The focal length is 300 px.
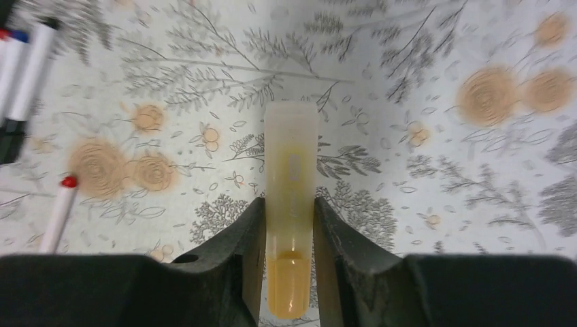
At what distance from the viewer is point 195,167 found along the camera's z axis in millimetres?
212

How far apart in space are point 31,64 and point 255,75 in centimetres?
14.4

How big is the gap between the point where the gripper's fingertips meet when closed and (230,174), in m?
0.078

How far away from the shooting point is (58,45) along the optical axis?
7.58 inches

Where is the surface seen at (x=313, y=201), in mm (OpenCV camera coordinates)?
(11, 17, 143)

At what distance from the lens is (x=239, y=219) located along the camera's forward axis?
109 mm

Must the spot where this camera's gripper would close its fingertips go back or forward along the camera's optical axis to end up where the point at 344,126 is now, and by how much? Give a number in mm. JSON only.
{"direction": "forward", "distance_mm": 55}

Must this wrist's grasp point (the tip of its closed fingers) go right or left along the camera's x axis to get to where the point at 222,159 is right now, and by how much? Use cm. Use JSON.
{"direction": "left", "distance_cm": 4.8}

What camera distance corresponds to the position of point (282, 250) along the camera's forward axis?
0.147 metres

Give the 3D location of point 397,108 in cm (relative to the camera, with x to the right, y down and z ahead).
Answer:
(7.3, -4.0, 20.2)

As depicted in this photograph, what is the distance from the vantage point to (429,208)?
0.219 metres

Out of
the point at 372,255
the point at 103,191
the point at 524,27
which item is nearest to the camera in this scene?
the point at 372,255

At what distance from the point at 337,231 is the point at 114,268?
7.2 centimetres

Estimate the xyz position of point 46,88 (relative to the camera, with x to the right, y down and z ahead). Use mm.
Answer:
(-168, -54, 199)

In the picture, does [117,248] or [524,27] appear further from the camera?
[117,248]

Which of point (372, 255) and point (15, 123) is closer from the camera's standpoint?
point (372, 255)

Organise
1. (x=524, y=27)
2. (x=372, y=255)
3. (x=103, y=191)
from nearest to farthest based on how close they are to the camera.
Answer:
(x=372, y=255), (x=524, y=27), (x=103, y=191)

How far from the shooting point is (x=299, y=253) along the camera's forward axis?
0.147 metres

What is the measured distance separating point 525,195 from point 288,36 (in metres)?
0.207

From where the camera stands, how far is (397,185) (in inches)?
8.45

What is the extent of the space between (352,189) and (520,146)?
12.3 centimetres

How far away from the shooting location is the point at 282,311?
0.509ft

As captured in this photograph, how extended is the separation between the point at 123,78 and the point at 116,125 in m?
0.033

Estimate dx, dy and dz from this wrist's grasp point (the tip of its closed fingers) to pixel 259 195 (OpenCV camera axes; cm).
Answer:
(-2.3, 0.3, 6.8)

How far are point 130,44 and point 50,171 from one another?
11.2cm

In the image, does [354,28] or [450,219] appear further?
[450,219]

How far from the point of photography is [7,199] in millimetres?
219
